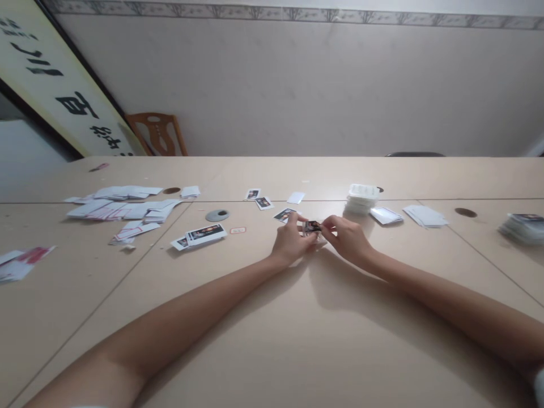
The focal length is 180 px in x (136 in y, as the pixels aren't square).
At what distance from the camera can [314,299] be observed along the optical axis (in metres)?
0.287

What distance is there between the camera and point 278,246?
339 mm

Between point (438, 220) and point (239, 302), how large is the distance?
543 mm

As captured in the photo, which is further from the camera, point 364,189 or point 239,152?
point 239,152

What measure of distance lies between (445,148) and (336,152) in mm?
1195

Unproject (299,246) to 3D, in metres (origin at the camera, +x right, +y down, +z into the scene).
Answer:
(0.052, 0.104, 0.326)

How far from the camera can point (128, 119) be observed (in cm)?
189.7

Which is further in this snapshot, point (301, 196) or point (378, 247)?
point (301, 196)

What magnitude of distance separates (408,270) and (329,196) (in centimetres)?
41.4

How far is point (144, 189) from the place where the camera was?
675 millimetres

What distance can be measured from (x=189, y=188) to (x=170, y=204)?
0.390ft

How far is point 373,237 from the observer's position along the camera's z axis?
0.398m

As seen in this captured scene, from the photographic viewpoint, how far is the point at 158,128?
6.245 ft

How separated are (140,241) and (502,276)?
0.762 metres

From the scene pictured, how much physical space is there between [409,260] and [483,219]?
1.158 feet

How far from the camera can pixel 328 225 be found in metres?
0.344

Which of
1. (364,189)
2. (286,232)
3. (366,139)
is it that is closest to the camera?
(286,232)

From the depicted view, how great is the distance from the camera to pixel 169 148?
2017 mm

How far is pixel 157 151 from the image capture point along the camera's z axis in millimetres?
2080

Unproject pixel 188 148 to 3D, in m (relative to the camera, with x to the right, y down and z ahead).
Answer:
(-0.824, -0.746, 1.996)

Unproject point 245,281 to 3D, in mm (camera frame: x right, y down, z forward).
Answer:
(-38, 154, 277)

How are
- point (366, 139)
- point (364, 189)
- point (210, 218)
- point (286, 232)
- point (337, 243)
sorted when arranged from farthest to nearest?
point (366, 139), point (210, 218), point (364, 189), point (286, 232), point (337, 243)
